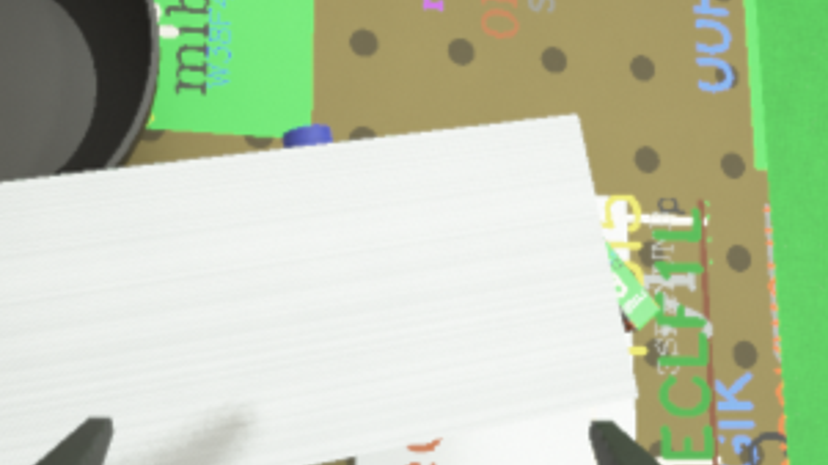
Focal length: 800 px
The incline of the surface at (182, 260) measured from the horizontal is 0°.
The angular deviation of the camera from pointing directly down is 18°.
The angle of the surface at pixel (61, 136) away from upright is 90°.
